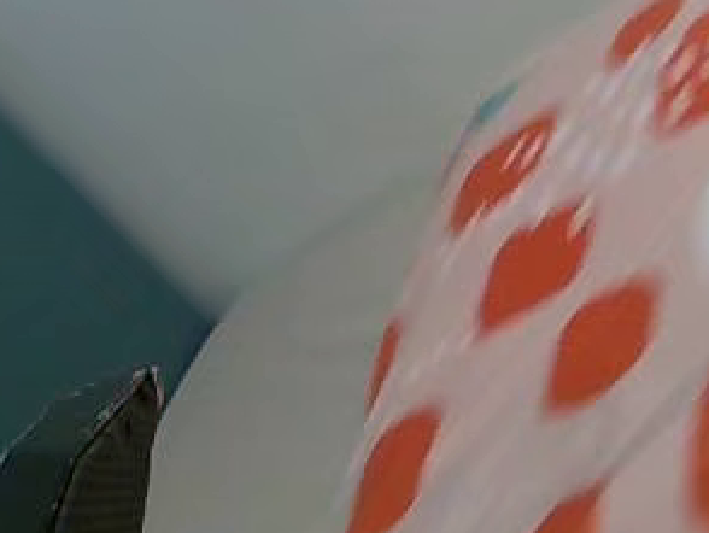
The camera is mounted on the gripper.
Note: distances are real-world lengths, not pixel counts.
- For the log: distance between point column 464, row 220 and point column 6, row 529?
- about 40.9 centimetres
- farther from camera: point column 589, row 66 than point column 604, row 162?
- yes
- What is the depth value of point column 459, row 194?
- about 50.4 centimetres
- Please tell me the depth of point column 464, row 220 as seen from the camera.
- about 47.7 centimetres
- Point column 589, row 66 to point column 654, row 37, how far?
- about 3.7 centimetres
- point column 485, row 459 further than 51 centimetres from cam
- no
- Is the camera more than 26 centimetres away from point column 654, row 37?
- yes
